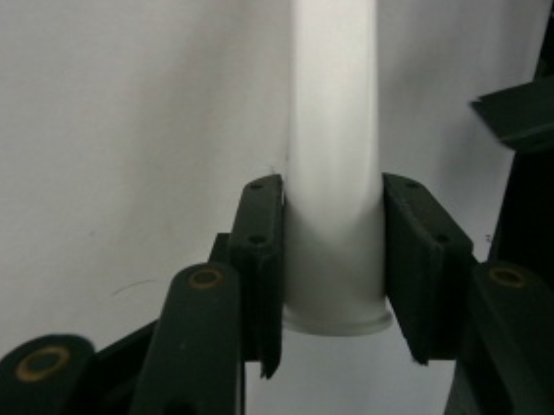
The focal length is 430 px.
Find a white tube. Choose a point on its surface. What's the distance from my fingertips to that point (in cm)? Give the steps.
Where the fingertips would meet: at (331, 208), depth ≈ 11.4 cm
White tube: at (333, 220), depth ≈ 8.0 cm
Ahead = object depth - fingertip depth = 8.0 - 11.4 = -3.4 cm
Right of the fingertips ≈ -0.2 cm
Down from the fingertips ≈ 0.0 cm
Total distance = √(ahead² + right² + down²) = √((-3.4)² + (-0.2)² + 0.0²) = 3.4 cm
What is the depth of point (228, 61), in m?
0.159
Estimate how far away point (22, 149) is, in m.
0.139
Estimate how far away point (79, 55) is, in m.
0.147
